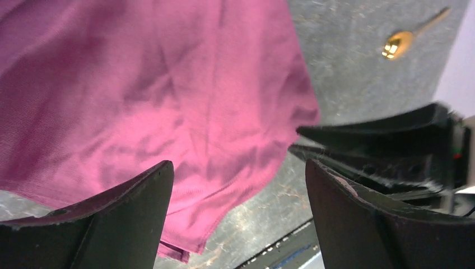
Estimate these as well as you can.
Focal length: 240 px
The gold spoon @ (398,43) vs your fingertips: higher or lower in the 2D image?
higher
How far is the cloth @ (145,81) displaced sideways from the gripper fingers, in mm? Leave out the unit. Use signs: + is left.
68
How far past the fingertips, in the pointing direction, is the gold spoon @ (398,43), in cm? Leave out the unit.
26
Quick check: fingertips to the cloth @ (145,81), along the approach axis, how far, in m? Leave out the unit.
0.06
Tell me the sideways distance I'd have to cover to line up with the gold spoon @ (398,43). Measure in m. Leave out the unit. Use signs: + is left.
-0.25
